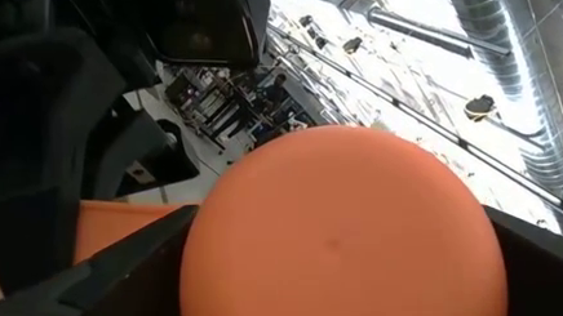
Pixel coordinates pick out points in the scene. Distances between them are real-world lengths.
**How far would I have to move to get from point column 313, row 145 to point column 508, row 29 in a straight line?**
Approx. 3.44 m

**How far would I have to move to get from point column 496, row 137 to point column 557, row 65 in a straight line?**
Approx. 0.98 m

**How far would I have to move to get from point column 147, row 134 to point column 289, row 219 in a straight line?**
Approx. 0.12 m

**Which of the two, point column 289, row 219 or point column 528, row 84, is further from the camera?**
Point column 528, row 84

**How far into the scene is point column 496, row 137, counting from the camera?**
Approx. 4.04 m

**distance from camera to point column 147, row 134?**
Approx. 0.18 m

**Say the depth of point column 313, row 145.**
Approx. 0.08 m

